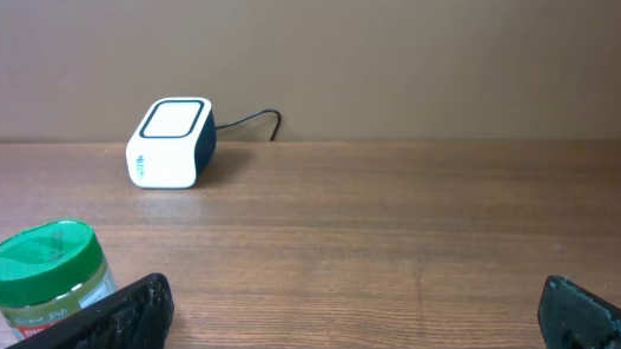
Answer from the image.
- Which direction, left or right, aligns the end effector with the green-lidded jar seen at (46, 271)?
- Left.
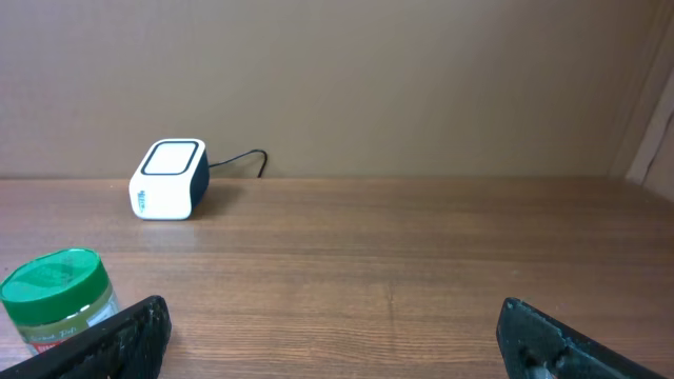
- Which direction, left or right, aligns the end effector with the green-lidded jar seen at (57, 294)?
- Left.
